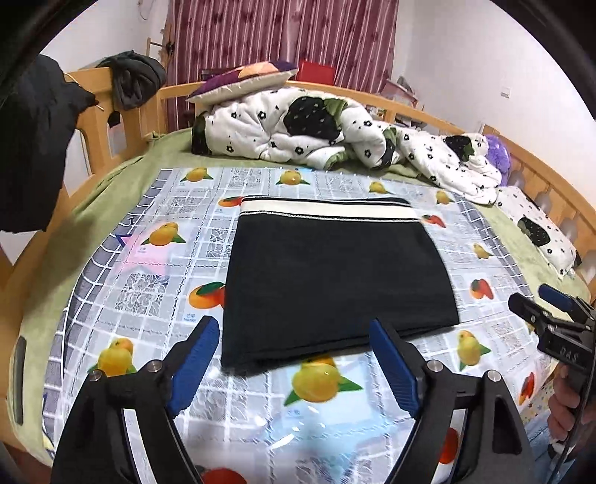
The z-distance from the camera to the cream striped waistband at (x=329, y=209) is 37.6 cm.
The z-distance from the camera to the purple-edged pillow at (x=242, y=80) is 52.9 cm.
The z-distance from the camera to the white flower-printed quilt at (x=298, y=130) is 58.9 cm.
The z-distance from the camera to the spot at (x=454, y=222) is 53.1 cm.
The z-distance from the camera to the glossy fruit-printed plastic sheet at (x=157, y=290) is 28.0 cm.
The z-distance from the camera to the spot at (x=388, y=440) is 17.0 cm.
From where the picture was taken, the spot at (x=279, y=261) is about 30.9 cm away.
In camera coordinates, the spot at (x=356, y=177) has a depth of 60.8 cm.
